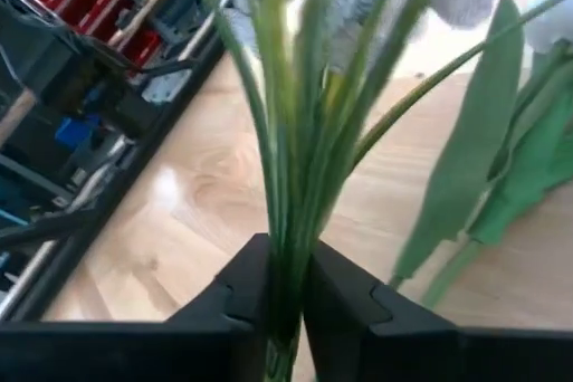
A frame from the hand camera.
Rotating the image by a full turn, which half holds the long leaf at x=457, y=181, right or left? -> right
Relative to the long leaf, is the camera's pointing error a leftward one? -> yes
